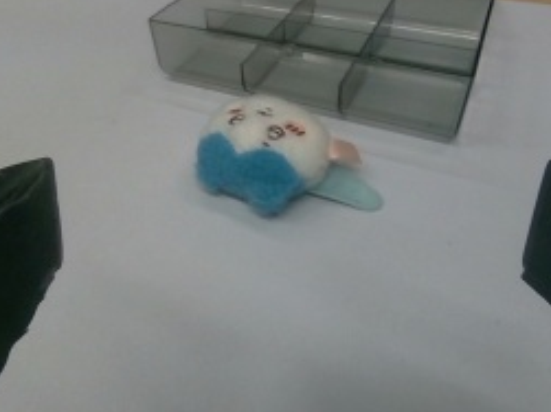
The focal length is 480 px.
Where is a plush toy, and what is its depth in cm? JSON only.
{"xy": [273, 158], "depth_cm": 20.9}
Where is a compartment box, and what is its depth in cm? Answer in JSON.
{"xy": [345, 36], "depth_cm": 34.2}
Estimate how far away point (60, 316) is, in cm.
19.0
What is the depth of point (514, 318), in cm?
17.5
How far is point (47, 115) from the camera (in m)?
0.297
